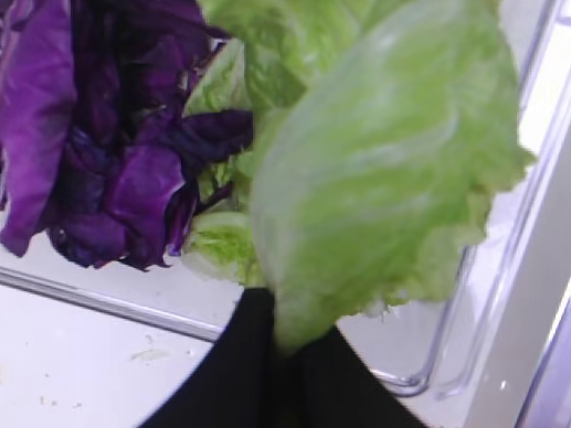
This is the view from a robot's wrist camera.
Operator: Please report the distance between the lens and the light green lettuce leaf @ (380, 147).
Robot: 8.5 centimeters
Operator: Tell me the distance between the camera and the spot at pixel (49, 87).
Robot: 16.4 centimeters
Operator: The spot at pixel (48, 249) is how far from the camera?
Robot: 23.4 centimeters
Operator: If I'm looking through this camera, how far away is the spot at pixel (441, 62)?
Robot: 8.6 centimeters
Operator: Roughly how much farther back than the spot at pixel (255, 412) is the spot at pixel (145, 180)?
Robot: 10.6 centimeters
